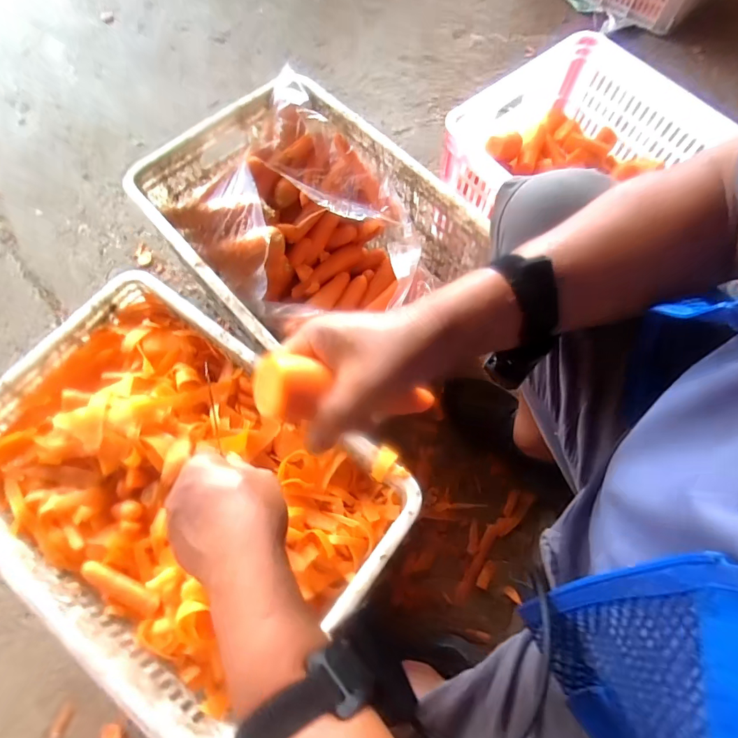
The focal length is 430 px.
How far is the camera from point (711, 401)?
0.725 feet

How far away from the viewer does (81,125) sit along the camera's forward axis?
39.04 inches

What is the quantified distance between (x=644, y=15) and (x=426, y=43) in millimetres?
552

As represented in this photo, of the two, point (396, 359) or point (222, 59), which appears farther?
point (222, 59)

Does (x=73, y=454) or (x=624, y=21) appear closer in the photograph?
(x=73, y=454)

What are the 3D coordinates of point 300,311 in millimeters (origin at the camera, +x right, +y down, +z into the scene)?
(-112, -94, 703)

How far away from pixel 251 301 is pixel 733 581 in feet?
2.24

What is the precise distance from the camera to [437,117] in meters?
1.05

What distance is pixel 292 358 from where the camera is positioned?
28.0cm

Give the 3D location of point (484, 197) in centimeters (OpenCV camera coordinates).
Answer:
(19.2, -28.4, 71.0)

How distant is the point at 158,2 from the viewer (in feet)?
3.80

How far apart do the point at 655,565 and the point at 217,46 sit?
1.40m

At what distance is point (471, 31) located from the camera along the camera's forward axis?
1.16 metres

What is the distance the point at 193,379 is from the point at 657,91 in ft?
2.81

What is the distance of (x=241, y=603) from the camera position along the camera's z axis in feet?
0.85

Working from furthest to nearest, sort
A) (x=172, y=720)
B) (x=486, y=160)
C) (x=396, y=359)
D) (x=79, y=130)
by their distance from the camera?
(x=79, y=130)
(x=486, y=160)
(x=172, y=720)
(x=396, y=359)

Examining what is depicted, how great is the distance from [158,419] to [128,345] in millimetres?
121

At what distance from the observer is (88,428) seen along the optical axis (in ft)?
1.75

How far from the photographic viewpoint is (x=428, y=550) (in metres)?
0.72

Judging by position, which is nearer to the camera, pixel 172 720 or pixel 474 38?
pixel 172 720

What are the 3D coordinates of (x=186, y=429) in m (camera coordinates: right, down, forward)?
(-0.235, 0.078, 0.551)

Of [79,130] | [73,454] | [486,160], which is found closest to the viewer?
[73,454]

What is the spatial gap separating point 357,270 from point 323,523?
485 millimetres
